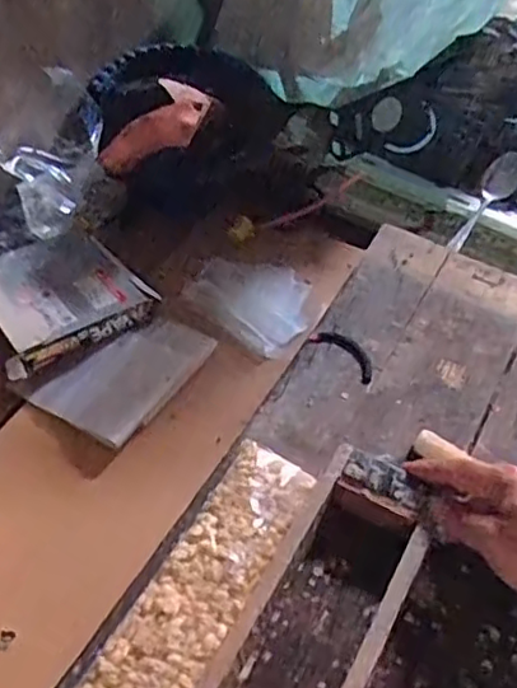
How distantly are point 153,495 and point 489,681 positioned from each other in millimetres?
284

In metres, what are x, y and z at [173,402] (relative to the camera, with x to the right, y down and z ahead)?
(-0.077, 0.053, 0.662)

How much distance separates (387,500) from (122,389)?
0.26m

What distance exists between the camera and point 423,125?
0.81 m

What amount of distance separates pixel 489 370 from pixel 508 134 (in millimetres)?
317

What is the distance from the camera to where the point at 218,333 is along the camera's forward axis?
71.2cm

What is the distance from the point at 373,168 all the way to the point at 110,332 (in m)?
0.38

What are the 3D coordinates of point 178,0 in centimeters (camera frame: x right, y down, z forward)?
(-9.6, -41.3, 85.1)

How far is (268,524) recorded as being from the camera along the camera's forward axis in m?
0.53

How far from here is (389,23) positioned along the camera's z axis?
0.67 meters

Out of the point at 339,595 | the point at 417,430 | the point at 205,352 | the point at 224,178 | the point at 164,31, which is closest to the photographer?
the point at 339,595

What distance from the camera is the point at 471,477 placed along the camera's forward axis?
0.52 m

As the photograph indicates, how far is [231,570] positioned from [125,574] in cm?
11.4

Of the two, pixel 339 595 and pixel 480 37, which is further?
pixel 480 37

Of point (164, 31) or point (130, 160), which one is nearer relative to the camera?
point (130, 160)

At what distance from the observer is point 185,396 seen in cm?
66.6

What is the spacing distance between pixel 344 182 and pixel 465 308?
0.24 m

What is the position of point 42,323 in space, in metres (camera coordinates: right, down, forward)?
(-0.202, -0.019, 0.678)

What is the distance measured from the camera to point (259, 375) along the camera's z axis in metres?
0.69

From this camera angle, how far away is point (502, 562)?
0.47 meters

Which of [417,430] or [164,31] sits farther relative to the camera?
[164,31]

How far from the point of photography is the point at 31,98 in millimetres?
731

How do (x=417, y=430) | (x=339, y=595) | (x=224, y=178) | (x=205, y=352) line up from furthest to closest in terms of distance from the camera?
(x=224, y=178) → (x=205, y=352) → (x=417, y=430) → (x=339, y=595)
